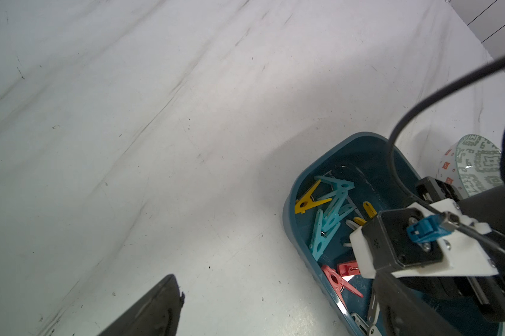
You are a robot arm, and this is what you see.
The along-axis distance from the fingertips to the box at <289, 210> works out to 3 in.
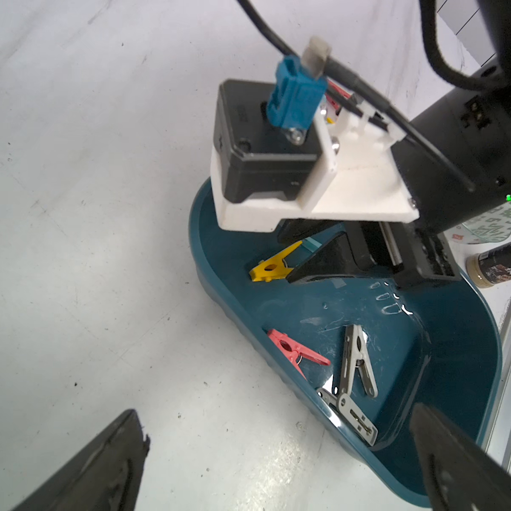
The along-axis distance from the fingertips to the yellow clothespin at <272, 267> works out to 6 in.
